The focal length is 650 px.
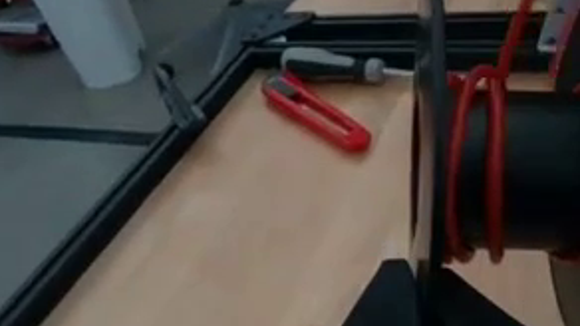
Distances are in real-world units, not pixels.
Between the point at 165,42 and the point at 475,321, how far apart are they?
2.716m

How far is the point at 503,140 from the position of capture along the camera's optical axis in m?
0.108

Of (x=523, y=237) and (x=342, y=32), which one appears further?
(x=342, y=32)

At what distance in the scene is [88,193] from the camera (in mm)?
2036

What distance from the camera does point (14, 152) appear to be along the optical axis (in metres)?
2.384

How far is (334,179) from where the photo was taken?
0.489 m

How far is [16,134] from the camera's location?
2476 mm

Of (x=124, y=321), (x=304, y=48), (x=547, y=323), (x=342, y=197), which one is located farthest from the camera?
(x=304, y=48)

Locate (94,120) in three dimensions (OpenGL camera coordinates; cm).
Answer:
(-68.8, 15.0, -240.4)

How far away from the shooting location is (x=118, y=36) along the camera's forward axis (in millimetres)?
2541

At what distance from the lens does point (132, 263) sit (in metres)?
0.479

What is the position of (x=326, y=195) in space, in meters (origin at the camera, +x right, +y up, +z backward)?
(0.028, -0.025, -0.479)

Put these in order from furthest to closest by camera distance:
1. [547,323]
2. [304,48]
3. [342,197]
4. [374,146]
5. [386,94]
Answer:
[304,48] > [386,94] > [374,146] > [342,197] > [547,323]

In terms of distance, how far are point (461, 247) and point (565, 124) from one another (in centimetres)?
2.9

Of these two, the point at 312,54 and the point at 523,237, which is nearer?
the point at 523,237

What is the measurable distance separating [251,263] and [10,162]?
209.7 cm

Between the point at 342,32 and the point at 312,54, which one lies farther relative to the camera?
the point at 342,32

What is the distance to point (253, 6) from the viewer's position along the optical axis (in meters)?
2.341

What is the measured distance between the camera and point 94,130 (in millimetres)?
2348

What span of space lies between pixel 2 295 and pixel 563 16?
5.395 feet

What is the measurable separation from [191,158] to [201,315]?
18.2cm

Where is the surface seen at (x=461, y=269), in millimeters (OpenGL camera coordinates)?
(106, -66, -386)

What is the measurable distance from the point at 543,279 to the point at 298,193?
195 millimetres
